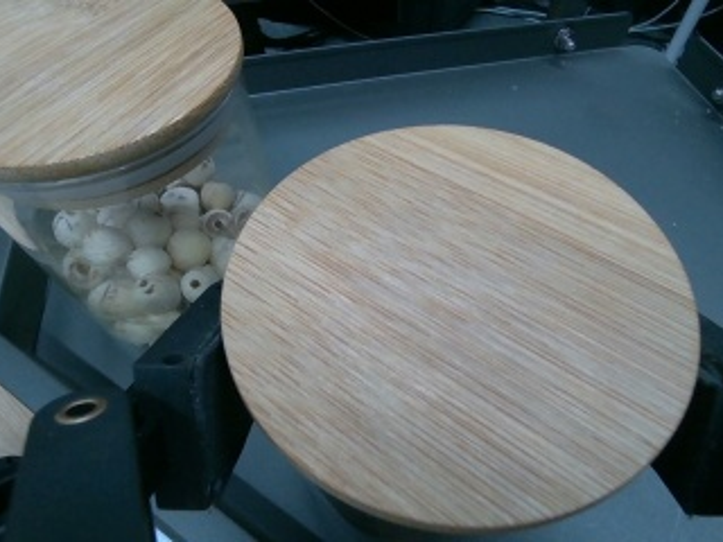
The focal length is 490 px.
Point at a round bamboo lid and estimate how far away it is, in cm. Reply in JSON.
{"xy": [459, 315], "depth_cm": 6.2}
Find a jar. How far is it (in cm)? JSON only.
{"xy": [80, 116], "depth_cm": 8.8}
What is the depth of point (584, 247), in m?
0.07
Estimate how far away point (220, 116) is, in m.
0.10
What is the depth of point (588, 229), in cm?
7.3
